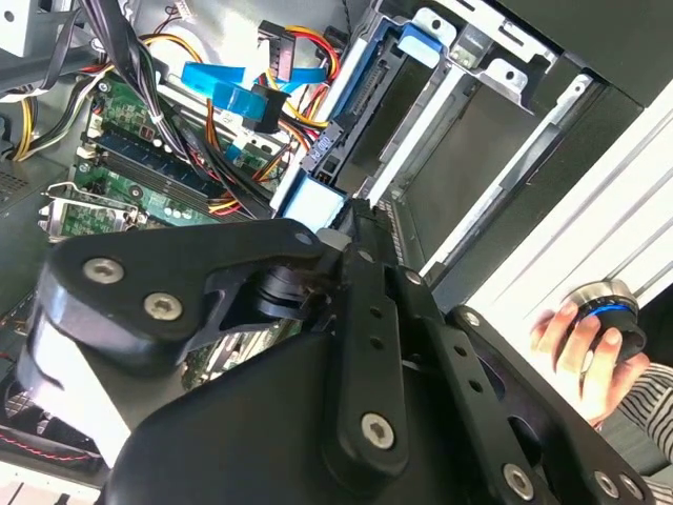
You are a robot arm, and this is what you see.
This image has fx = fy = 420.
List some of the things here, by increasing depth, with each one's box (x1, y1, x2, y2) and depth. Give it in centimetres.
blue plastic clip: [399, 23, 443, 68], 15.6 cm
black cable bundle: [80, 0, 271, 219], 22.6 cm
yellow red wire: [13, 99, 33, 160], 31.2 cm
black cable bundle: [29, 78, 93, 149], 31.7 cm

